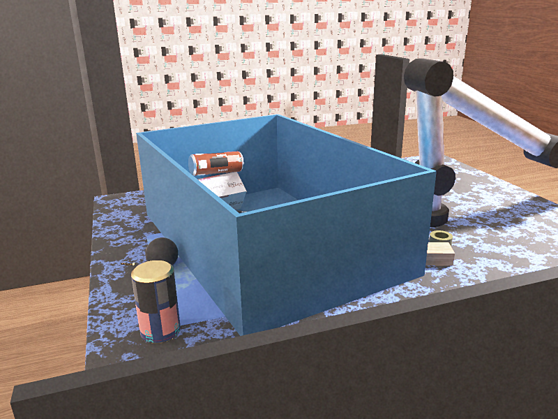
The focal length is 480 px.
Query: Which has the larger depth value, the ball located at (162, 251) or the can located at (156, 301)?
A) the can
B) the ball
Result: B) the ball
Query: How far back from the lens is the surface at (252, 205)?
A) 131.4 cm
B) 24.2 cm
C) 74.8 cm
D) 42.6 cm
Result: A) 131.4 cm
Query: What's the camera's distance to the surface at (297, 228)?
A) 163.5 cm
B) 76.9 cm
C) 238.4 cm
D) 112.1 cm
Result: B) 76.9 cm
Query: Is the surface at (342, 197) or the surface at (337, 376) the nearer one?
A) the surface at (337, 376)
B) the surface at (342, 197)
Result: A) the surface at (337, 376)
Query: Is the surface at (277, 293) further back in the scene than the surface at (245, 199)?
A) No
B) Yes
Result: A) No
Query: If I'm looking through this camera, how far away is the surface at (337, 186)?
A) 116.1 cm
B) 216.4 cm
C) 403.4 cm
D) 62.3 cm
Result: A) 116.1 cm
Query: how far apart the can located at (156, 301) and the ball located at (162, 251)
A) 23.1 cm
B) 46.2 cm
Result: A) 23.1 cm
